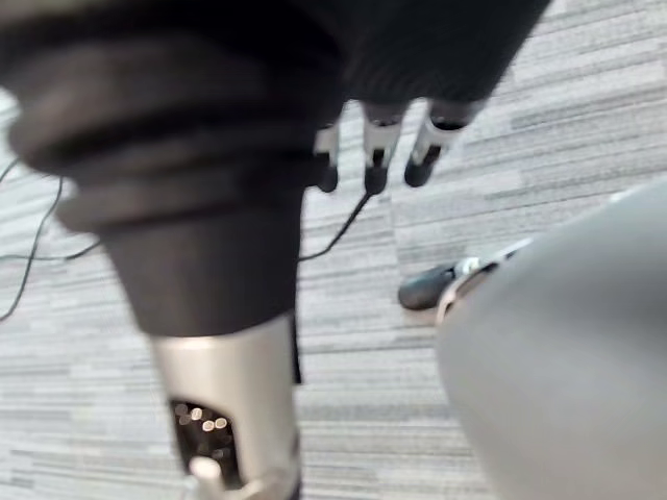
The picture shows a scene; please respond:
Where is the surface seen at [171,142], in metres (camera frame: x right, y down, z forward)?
(-0.020, -0.016, 0.042)

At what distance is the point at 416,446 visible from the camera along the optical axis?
0.544m

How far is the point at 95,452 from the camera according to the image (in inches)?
30.18

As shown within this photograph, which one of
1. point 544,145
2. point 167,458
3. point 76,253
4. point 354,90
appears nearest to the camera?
point 354,90

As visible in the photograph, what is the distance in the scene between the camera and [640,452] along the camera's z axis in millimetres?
101

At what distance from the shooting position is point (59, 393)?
83.0cm

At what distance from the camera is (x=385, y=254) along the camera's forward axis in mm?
608

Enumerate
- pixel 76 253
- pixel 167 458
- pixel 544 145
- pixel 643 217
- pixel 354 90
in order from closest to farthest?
1. pixel 354 90
2. pixel 643 217
3. pixel 544 145
4. pixel 167 458
5. pixel 76 253

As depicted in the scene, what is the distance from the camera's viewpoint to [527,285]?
153mm

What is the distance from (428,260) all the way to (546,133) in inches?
12.02

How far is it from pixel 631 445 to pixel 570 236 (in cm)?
8.6

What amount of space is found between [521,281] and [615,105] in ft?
2.029

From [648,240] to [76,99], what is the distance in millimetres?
172

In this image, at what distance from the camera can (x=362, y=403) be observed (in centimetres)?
58.2

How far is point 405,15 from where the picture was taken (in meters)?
0.061

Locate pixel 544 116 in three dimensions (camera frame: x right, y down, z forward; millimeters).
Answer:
(399, -262, 563)

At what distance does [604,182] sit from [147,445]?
3.467 feet

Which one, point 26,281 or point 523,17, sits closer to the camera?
point 523,17

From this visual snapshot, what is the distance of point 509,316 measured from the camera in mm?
157

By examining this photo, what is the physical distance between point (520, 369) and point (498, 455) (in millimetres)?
52

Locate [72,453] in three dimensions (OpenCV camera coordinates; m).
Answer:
(-0.639, 0.492, 0.789)

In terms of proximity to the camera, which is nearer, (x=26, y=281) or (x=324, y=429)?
(x=324, y=429)

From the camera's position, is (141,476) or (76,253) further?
(76,253)
